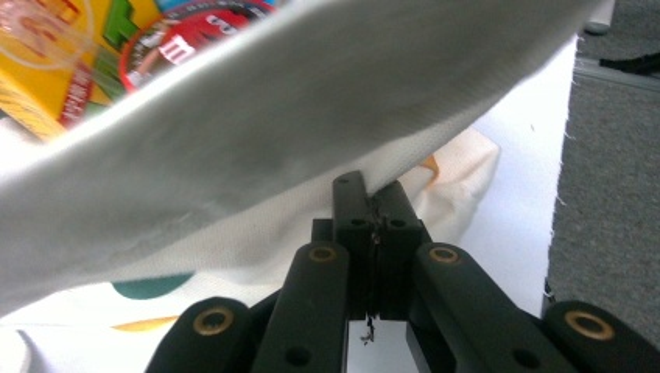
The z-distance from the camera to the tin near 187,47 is 0.12 m.
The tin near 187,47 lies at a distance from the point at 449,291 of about 0.12 m.
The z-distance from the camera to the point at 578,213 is 0.82 m.
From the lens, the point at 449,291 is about 0.06 m away.
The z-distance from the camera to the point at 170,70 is 0.11 m.
